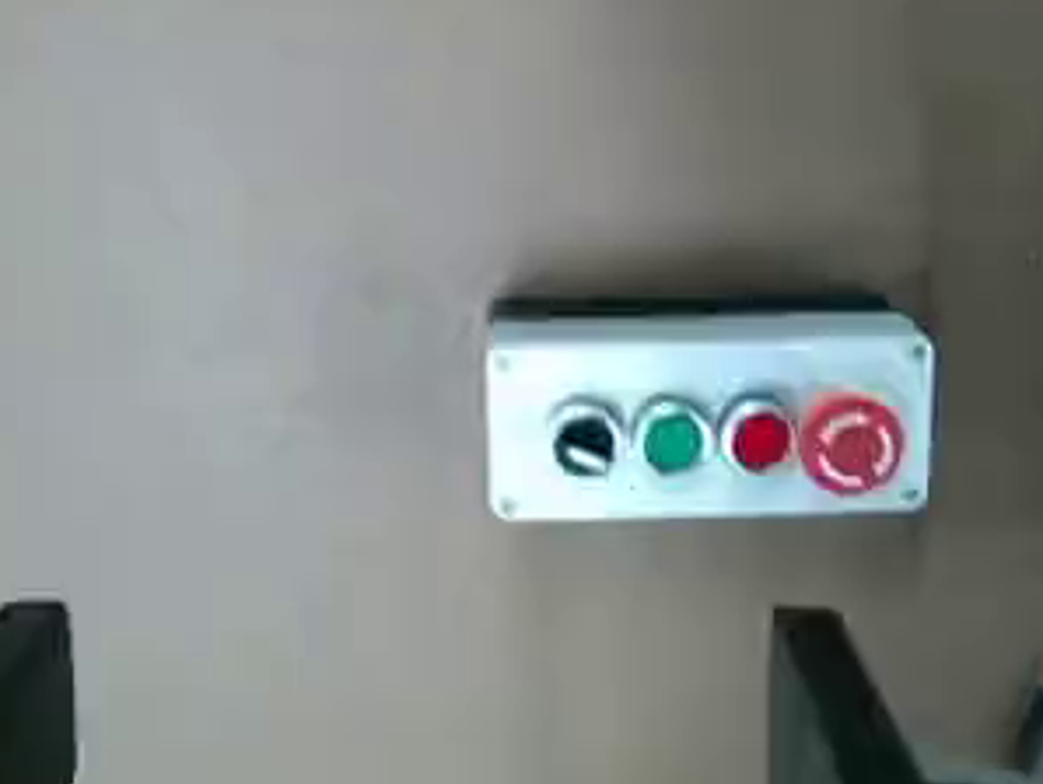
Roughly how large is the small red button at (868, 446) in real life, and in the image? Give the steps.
Physical size ≈ 3.8 cm
Opposite edges: (803, 446), (904, 446)
Size in pixels = 904 − 803 = 101 px
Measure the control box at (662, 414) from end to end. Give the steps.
Physical size ≈ 17.0 cm
Opposite edges: (488, 414), (929, 414)
Size in pixels = 929 − 488 = 441 px
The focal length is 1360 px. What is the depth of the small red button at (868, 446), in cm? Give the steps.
Depth = focal length × physical size / size in pixels = 1360 × 3.8 / 101 = 51.2 cm
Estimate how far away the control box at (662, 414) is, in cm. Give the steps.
Depth = focal length × physical size / size in pixels = 1360 × 17.0 / 441 = 52.4 cm
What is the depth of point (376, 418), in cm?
58.9
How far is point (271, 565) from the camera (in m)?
0.60
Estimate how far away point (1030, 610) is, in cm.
60.7
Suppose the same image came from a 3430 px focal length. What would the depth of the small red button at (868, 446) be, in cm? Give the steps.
Depth = focal length × physical size / size in pixels = 3430 × 3.8 / 101 = 129.0 cm
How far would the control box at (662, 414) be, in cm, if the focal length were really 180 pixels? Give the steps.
Depth = focal length × physical size / size in pixels = 180 × 17.0 / 441 = 6.9 cm
